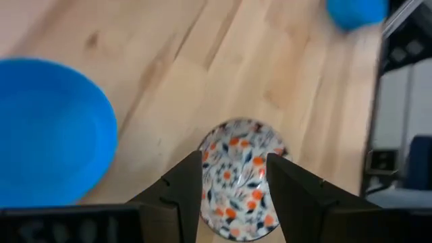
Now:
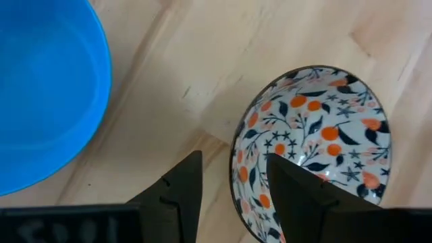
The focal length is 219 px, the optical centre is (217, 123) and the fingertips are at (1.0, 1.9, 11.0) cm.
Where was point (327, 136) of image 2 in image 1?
[257, 162]
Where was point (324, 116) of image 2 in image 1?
[252, 149]
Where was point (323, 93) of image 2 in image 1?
[247, 135]
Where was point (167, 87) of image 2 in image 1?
[146, 140]
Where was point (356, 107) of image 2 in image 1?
[267, 141]
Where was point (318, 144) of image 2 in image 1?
[252, 169]
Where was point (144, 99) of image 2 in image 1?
[130, 149]
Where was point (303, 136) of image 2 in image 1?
[241, 164]
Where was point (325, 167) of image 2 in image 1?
[259, 184]
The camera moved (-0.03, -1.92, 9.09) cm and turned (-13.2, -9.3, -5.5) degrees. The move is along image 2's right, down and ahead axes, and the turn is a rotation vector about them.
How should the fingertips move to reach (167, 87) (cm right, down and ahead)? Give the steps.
Match in image 1: (146, 140)
Lens distortion: small, but the shift is too small to rely on once the turn is undone
Estimated depth ~ 17.3 cm
Right of the camera = (x - centre x) * depth / focal length = (167 - 217) * 17.3 / 219 = -3.9 cm
Down from the camera = (y - centre y) * depth / focal length = (87 - 123) * 17.3 / 219 = -2.8 cm
From the fingertips = (right, down, depth) - fingertips = (-3.9, -2.8, 17.3) - (1.0, 1.9, 11.0) = (-4.9, -4.7, 6.3) cm
Would the fingertips close on that exact spot? no
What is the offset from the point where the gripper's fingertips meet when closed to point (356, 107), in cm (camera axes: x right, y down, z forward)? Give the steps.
Match in image 1: (267, 141)
Lens distortion: small
Without the rotation = (267, 141) rotated by (13.2, 9.3, 5.5) degrees = (307, 97)
Shift in x = 307 - 356 = -49 px
Pixels from centre = 307 - 217 = 90 px
Depth = (focal length * move right - pixels from centre * move ahead) / shift = (219 * (-0.03) - 90 * 9.09) / (-49) = (-6.57 - 818.1) / (-49) = -824.67 / (-49) = 16.8 cm
Right of the camera = (x - centre x) * depth / focal length = (356 - 217) * 16.8 / 219 = 10.7 cm
Down from the camera = (y - centre y) * depth / focal length = (107 - 123) * 16.8 / 219 = -1.2 cm
From the fingertips = (right, down, depth) - fingertips = (10.7, -1.2, 16.8) - (1.0, 1.9, 11.0) = (9.7, -3.1, 5.8) cm
Would the fingertips close on that exact spot? no
